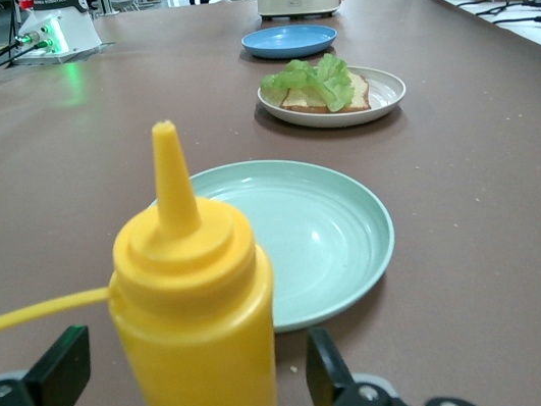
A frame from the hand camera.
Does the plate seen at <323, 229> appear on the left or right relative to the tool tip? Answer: Right, I think.
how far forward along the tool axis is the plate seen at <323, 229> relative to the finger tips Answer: About 16.1cm, forward only.
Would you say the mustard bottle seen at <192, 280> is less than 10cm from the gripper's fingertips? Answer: Yes.
